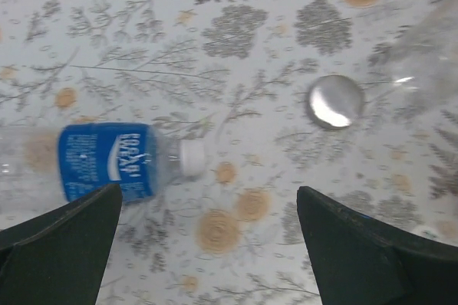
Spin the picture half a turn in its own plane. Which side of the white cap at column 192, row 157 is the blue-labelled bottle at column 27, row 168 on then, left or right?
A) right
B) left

A)

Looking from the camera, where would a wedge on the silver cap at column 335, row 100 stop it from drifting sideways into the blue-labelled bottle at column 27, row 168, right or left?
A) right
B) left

B)

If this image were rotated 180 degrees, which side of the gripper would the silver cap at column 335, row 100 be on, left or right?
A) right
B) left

B)

